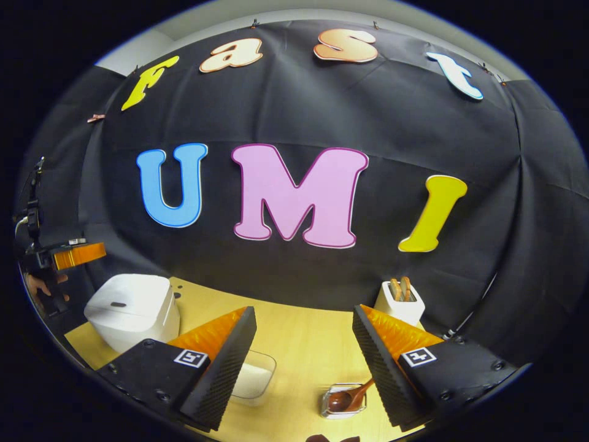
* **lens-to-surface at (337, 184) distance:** 49.2 cm.
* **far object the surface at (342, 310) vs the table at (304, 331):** The surface at (342, 310).
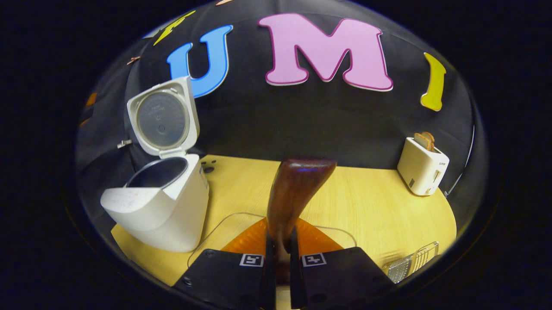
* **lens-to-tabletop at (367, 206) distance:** 30.6 cm.
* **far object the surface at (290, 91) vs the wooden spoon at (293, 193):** The surface at (290, 91).
